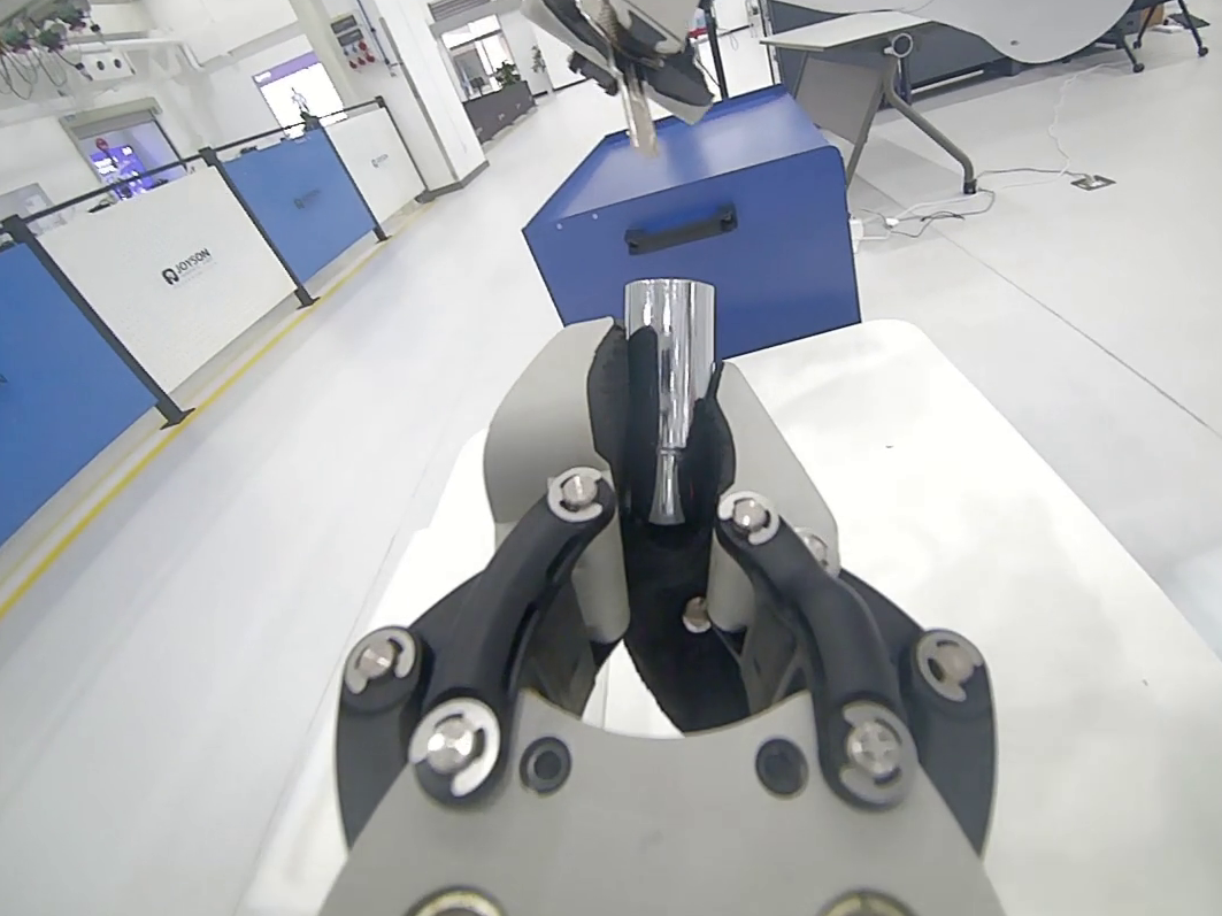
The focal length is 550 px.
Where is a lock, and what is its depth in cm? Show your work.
Pixel: (669, 360)
Edge pixels: (669, 279), (669, 524)
Size in pixels = 524 - 279 = 245 px
True size ~ 5.3 cm
Distance from the camera = focal length * true size / size in pixels = 550 * 5.3 / 245 = 11.9 cm
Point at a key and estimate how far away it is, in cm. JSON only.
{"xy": [639, 123], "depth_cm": 13.8}
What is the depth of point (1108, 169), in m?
2.237
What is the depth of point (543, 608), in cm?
7.3
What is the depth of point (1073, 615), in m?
0.343
